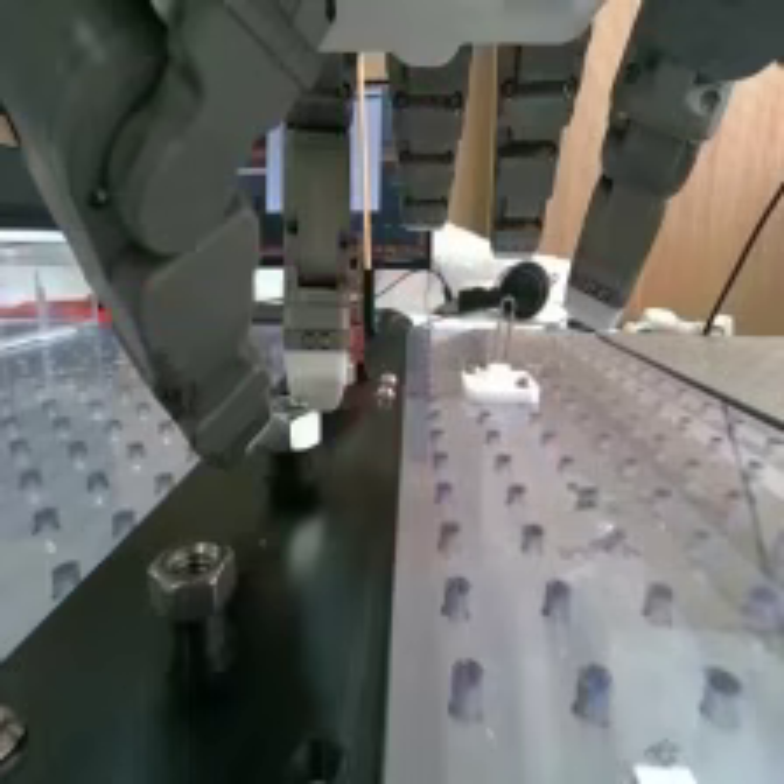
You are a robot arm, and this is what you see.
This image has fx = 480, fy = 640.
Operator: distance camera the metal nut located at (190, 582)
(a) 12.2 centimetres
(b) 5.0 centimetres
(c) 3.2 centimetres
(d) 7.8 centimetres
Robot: (d)
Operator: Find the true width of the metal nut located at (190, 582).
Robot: 1.3 centimetres.
